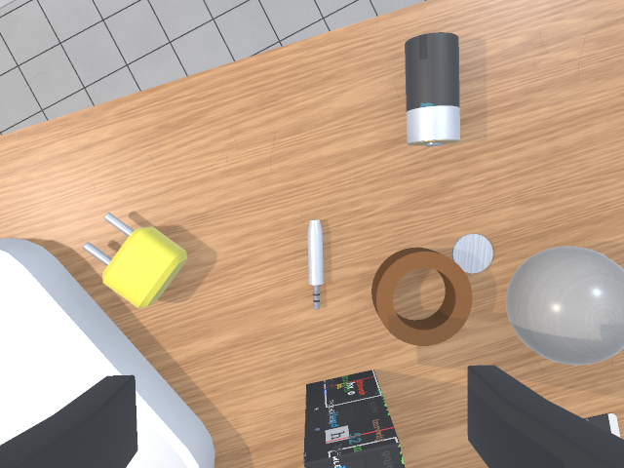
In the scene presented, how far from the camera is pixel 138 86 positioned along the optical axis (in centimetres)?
24.6

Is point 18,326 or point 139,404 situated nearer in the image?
point 139,404

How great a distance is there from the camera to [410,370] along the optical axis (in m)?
0.26

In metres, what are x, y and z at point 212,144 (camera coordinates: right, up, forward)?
(-0.053, 0.048, 0.248)

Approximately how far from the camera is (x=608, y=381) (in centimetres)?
25.9

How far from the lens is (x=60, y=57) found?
24.5 centimetres

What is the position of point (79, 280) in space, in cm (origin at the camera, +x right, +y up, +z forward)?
(-12.7, -2.5, 25.5)

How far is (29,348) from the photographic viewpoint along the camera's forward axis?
0.836 feet

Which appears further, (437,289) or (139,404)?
(437,289)

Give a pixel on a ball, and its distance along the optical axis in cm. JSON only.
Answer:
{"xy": [568, 305], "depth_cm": 20.2}

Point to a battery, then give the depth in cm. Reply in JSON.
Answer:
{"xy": [432, 89], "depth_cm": 22.1}

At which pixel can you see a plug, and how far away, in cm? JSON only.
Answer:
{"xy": [315, 259], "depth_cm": 24.6}

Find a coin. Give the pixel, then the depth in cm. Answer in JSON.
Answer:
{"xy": [473, 253], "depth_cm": 25.1}

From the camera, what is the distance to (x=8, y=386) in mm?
257

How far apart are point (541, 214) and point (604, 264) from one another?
1.98 inches

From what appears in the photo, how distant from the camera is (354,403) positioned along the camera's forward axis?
22.3 cm

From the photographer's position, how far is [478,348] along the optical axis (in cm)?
25.8

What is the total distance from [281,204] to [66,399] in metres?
0.16

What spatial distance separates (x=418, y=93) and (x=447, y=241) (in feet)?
0.26

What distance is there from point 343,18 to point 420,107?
66 mm
